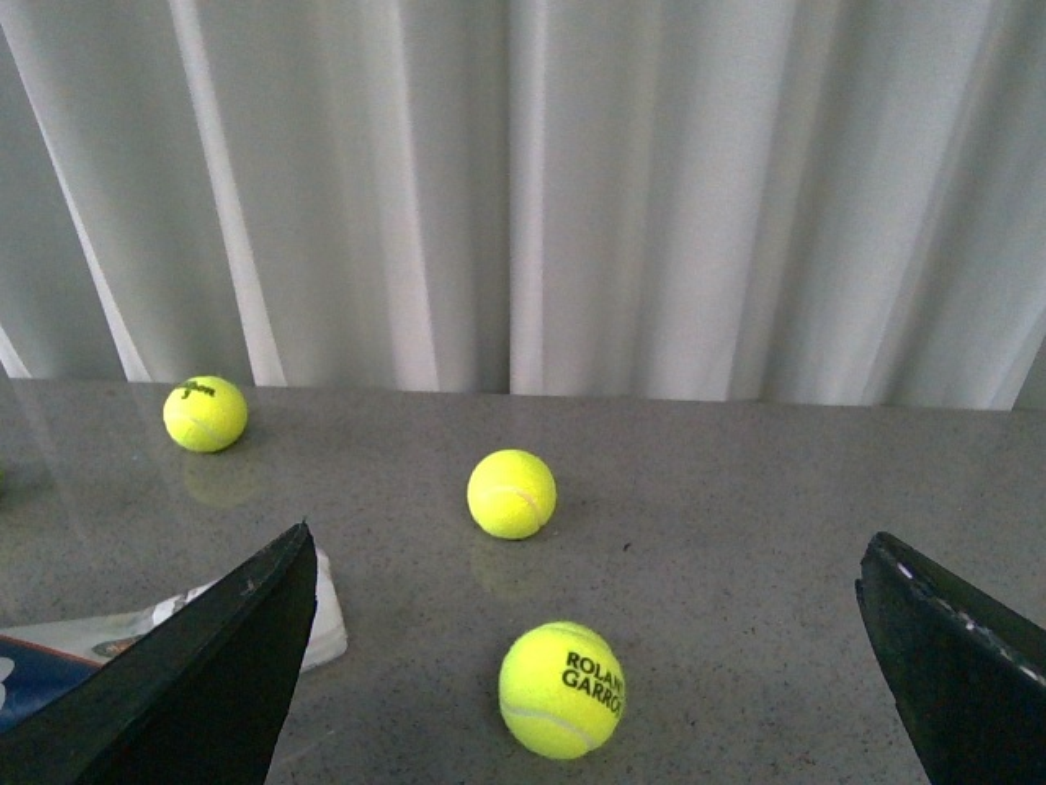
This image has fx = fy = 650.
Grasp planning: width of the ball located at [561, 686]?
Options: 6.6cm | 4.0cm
6.6cm
